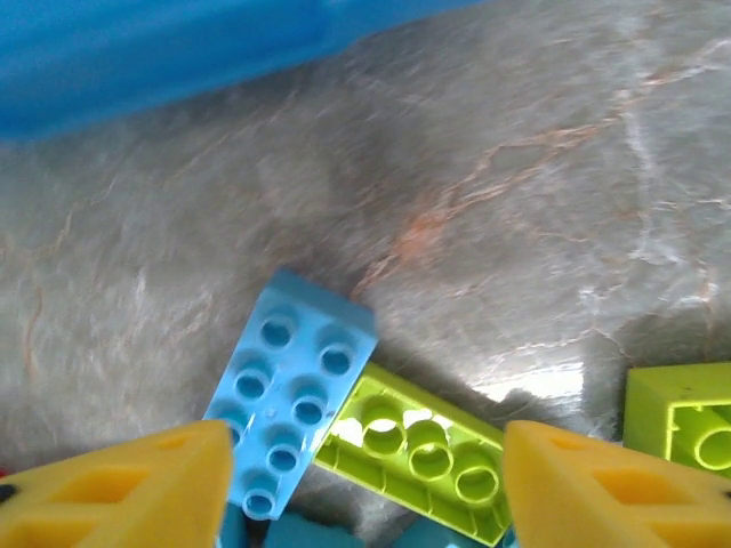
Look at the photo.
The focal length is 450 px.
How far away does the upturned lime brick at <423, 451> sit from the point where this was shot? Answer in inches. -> 5.3
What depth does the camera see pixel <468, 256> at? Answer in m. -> 0.126
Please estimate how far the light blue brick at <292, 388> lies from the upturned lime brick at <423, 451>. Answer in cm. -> 4.7
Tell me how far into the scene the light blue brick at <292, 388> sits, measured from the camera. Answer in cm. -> 11.7
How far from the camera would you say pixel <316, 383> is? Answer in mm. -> 116
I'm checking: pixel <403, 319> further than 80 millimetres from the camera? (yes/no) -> yes
